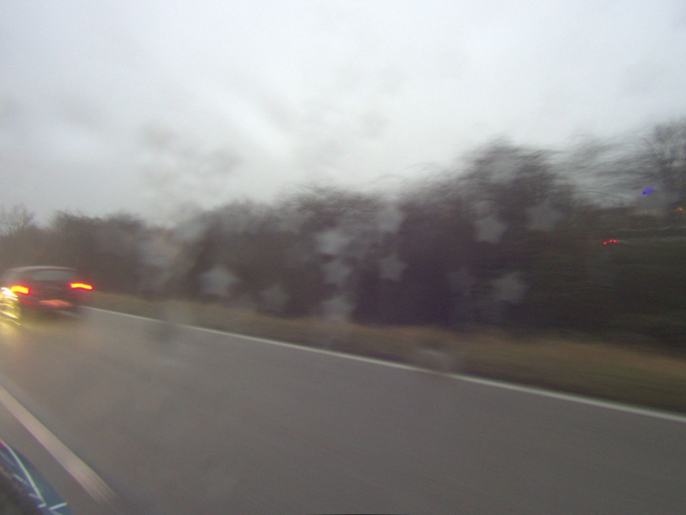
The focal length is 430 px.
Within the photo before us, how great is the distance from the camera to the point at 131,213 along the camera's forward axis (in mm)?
27284

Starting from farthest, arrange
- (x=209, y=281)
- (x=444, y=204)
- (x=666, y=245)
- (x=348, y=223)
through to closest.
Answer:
(x=209, y=281) > (x=348, y=223) > (x=444, y=204) > (x=666, y=245)

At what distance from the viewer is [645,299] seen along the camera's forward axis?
7.82 metres

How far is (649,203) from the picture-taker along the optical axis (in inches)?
388

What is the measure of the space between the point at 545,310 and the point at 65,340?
996cm

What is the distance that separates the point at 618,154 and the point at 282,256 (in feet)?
37.1

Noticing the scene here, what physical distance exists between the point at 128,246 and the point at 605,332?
2682cm

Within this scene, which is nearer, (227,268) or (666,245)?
(666,245)

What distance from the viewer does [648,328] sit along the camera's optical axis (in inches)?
304

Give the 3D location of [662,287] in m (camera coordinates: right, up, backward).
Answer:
(5.93, -0.54, -7.69)

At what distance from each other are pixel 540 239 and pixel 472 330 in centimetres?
298

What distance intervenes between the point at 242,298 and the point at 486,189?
989 centimetres

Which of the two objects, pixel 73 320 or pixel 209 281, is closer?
pixel 73 320

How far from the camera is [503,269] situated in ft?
30.6

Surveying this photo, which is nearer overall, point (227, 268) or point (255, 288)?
point (255, 288)

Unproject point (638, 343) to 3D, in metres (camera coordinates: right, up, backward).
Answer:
(5.45, -1.54, -7.64)

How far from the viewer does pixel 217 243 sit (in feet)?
62.4

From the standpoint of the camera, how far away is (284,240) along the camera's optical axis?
1614cm

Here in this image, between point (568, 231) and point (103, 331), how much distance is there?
10.7 m

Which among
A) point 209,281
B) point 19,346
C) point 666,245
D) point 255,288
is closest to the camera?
point 666,245

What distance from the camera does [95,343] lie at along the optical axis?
10.4 meters

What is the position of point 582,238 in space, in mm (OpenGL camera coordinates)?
(5154, 397, -8961)

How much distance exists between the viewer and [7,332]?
9.45 metres
